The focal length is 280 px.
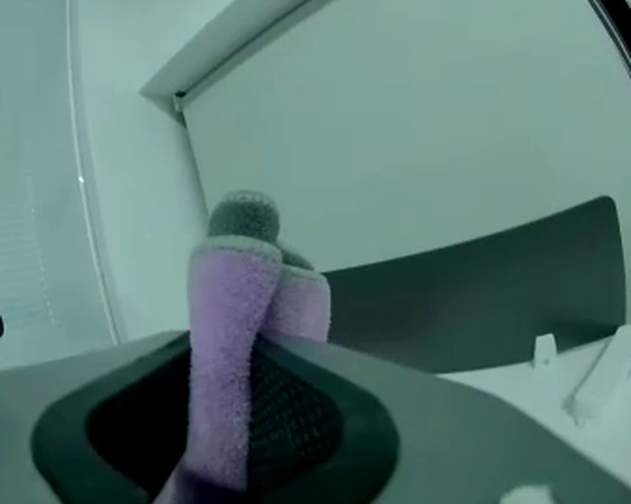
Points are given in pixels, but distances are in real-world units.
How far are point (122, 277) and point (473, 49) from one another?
1.067 meters

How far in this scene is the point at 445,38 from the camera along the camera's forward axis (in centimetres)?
55.9

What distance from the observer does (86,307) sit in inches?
23.45

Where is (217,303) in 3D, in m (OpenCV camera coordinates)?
(-0.031, 0.018, 0.090)

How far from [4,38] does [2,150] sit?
40.4 cm

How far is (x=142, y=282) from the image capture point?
0.731m

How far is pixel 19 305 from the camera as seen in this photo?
0.441 meters

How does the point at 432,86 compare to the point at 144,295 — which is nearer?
the point at 432,86

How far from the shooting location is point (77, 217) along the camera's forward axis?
1.928 ft

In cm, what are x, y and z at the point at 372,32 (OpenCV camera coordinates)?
(18.2, -54.5, 61.6)

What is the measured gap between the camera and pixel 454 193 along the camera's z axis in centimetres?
64.7

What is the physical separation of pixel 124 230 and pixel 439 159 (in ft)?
2.815

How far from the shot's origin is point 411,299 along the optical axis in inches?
22.22

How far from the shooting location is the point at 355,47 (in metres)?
0.642

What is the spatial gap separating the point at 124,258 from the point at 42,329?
11.67 inches

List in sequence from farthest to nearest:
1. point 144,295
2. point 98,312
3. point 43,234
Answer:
1. point 144,295
2. point 98,312
3. point 43,234

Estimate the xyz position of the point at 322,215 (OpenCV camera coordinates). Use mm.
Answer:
(20, -99, 792)

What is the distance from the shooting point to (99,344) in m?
0.616

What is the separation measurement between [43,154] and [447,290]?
101.4 cm

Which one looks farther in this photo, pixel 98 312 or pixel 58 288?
pixel 98 312

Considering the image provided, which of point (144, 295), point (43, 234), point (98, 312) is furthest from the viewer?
point (144, 295)

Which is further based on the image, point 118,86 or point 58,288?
point 118,86

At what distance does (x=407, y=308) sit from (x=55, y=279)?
820 mm
